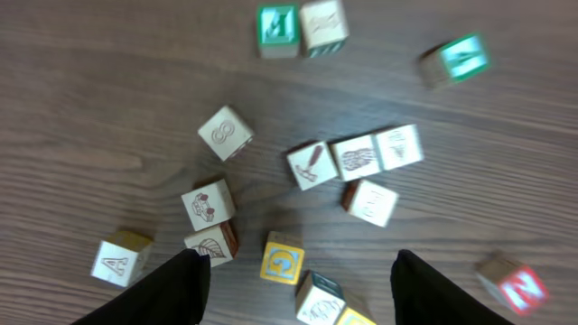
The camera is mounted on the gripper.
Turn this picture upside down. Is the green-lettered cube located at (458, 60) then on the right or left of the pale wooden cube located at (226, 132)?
left
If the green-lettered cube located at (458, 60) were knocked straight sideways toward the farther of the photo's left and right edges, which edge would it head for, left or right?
left
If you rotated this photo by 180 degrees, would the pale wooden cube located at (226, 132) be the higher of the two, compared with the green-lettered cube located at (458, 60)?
yes
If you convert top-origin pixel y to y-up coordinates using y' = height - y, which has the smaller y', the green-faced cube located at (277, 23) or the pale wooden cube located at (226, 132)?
the pale wooden cube
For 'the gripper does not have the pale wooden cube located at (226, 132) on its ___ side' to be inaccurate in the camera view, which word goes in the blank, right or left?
left
